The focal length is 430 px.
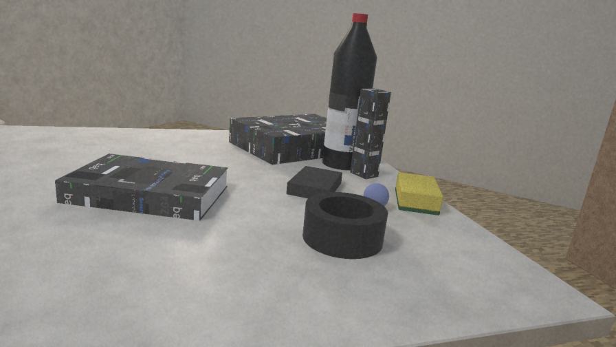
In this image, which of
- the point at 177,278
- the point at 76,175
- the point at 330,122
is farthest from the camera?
the point at 330,122

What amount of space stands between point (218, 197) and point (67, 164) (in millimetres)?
310

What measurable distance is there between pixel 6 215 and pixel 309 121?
660 millimetres

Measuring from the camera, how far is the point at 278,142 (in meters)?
0.887

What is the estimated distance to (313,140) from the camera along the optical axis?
37.15 inches

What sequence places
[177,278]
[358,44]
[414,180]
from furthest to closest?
1. [358,44]
2. [414,180]
3. [177,278]

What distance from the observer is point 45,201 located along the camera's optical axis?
2.063ft

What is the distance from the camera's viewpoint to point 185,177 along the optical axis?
2.224ft

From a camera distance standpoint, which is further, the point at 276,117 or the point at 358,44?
the point at 276,117

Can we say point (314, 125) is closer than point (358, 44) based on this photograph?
No

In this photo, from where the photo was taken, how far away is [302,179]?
0.757m

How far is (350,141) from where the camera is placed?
2.915ft

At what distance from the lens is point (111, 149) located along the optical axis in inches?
35.15

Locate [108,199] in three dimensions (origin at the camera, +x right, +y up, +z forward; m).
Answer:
(-0.285, -0.037, 0.618)

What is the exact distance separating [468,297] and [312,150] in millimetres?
528

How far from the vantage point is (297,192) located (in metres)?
0.737

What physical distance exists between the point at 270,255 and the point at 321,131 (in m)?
0.473

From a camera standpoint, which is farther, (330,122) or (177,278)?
(330,122)

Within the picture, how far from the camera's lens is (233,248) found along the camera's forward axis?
21.57 inches

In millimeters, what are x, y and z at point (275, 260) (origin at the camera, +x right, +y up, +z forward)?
(-40, -107, 530)

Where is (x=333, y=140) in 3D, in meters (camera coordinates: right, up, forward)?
(0.054, 0.068, 0.897)

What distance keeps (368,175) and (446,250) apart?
29.4 cm

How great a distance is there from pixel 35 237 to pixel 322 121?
69.3 centimetres
